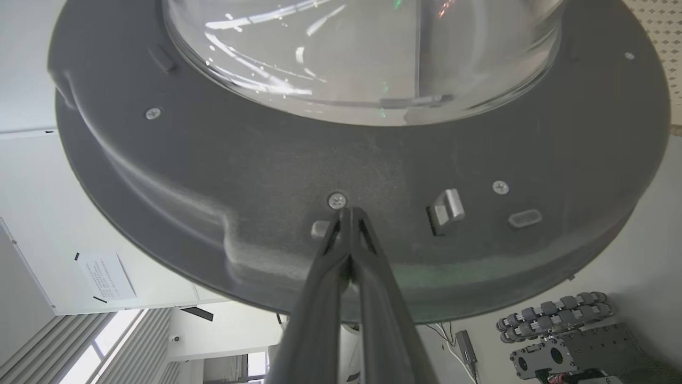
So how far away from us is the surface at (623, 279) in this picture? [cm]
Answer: It's 38.8 centimeters away.
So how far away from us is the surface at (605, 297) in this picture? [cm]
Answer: It's 40.5 centimeters away.
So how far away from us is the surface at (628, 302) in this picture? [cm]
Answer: It's 37.6 centimeters away.
